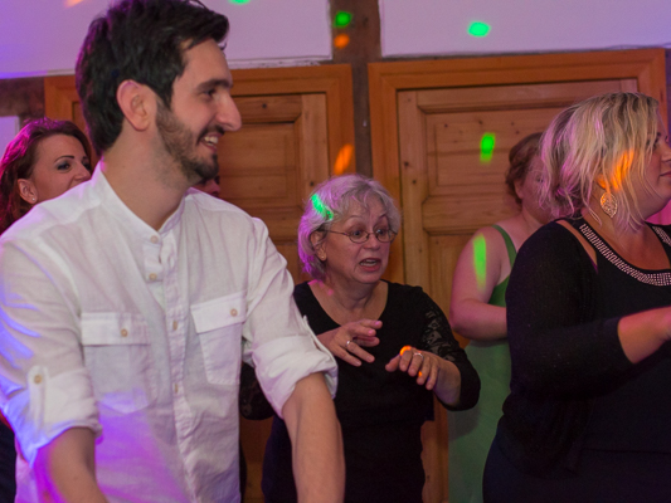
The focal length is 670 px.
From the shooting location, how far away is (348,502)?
195 centimetres

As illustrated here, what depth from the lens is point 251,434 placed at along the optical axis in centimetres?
335

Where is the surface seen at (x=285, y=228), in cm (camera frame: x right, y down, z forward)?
(-26, -12, 343)

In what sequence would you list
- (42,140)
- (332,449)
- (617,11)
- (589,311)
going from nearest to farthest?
(332,449) → (589,311) → (42,140) → (617,11)

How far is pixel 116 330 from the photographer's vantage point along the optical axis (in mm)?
1257

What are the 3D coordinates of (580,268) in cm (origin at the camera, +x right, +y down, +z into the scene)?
(57, 4, 156)

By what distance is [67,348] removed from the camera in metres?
1.14

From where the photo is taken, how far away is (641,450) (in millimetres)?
1491

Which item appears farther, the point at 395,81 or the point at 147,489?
the point at 395,81

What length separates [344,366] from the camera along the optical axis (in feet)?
6.92

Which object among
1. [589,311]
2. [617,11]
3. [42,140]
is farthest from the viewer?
[617,11]

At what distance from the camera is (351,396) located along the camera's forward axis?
2047 mm

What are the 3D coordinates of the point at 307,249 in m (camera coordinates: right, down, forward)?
(-0.10, -0.01, 2.40)

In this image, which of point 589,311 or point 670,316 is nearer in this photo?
point 670,316

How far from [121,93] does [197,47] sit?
0.58 feet

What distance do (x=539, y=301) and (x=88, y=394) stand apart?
986 mm

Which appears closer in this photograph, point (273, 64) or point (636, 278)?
point (636, 278)

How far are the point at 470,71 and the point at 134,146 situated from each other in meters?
2.40

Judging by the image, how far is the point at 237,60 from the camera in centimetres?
338

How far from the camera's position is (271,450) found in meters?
2.09

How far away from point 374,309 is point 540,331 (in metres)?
0.84

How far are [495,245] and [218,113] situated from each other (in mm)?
1550

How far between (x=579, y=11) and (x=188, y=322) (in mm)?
2850
